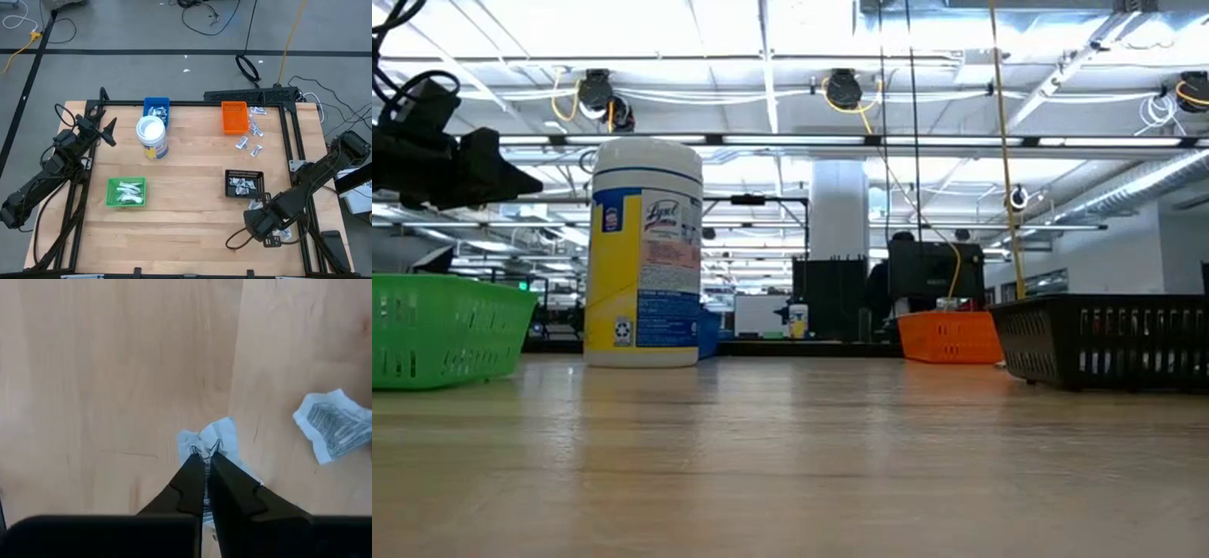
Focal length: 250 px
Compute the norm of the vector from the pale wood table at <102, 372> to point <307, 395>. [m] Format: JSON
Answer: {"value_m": 0.135}
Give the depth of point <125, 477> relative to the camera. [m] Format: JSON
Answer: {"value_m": 0.190}
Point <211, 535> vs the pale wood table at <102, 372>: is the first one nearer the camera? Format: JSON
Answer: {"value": false}
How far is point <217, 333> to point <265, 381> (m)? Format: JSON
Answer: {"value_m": 0.043}
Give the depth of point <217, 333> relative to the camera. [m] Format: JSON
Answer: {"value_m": 0.154}
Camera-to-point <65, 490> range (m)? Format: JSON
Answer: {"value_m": 0.198}
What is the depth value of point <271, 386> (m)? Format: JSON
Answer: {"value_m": 0.160}
